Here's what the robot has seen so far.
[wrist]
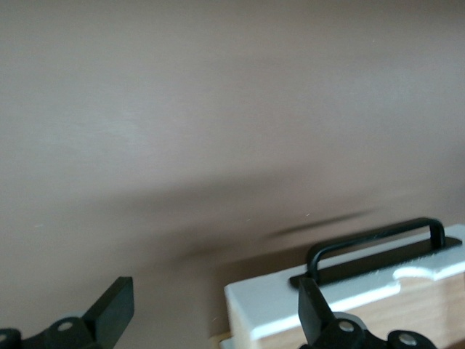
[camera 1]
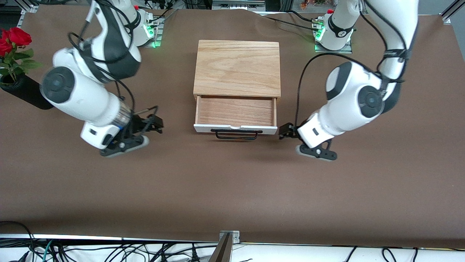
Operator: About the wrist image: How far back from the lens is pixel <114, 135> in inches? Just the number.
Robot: 13.4
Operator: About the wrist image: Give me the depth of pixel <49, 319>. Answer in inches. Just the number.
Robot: 13.4
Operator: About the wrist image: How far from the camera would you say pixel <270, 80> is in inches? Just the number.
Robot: 15.4
